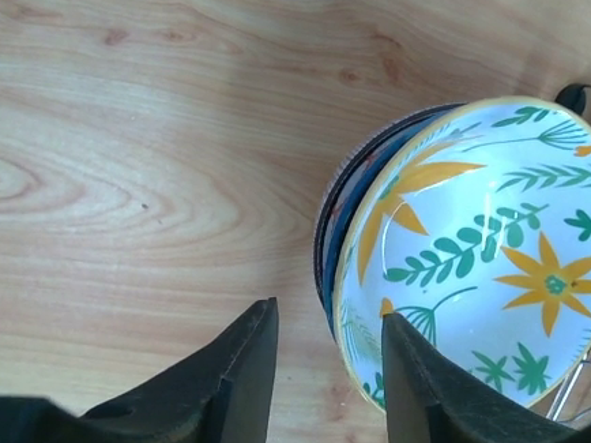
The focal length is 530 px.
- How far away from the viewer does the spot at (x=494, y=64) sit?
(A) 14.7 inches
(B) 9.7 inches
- (B) 9.7 inches
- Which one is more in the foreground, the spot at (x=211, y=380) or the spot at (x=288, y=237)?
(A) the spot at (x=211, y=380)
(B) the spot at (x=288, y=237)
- (A) the spot at (x=211, y=380)
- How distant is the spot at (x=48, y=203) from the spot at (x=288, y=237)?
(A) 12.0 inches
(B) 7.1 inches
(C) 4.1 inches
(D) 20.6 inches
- (C) 4.1 inches
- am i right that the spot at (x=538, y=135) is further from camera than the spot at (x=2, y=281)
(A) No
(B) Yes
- (A) No
